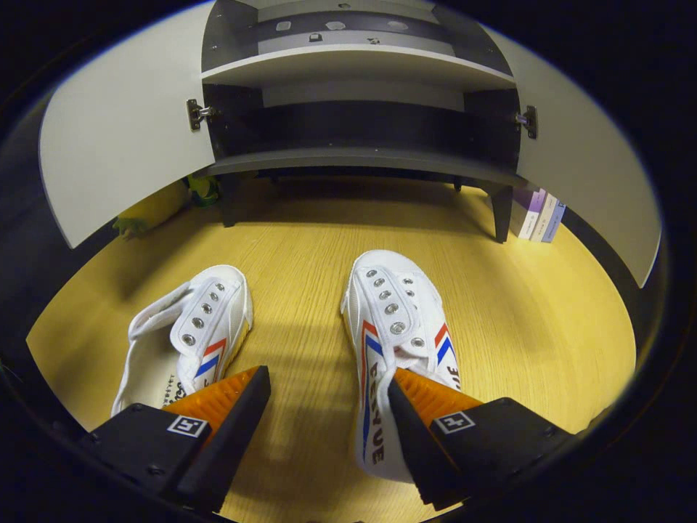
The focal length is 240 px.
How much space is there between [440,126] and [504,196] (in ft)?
0.928

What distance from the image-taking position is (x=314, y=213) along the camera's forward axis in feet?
1.312

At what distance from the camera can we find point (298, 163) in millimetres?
264

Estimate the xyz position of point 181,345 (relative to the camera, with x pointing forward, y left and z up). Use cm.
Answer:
(11.7, 11.1, -6.5)

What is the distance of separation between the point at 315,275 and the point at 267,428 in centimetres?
19.7

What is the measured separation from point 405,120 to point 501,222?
340mm

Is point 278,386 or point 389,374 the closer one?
point 389,374

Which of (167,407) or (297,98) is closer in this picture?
(167,407)

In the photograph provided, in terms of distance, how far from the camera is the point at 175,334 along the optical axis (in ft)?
0.393

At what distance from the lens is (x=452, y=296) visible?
0.814ft

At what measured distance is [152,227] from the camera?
1.164 ft

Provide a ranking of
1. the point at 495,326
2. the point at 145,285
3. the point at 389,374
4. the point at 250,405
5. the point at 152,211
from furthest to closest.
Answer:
the point at 152,211 > the point at 145,285 > the point at 495,326 > the point at 389,374 > the point at 250,405

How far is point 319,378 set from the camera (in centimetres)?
17.1

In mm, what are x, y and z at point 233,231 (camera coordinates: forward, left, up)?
(356, 194, 60)

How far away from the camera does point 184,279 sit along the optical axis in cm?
26.0

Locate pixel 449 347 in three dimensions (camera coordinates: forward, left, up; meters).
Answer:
(0.146, -0.075, -0.069)

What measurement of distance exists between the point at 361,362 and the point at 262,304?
0.135m

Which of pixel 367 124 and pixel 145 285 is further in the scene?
pixel 367 124

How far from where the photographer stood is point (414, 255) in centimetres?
30.8

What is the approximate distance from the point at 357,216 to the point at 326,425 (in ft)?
1.130

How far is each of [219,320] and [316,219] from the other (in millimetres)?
268

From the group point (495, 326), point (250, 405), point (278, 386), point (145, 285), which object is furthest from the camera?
point (145, 285)

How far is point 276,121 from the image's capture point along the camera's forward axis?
45.8 centimetres
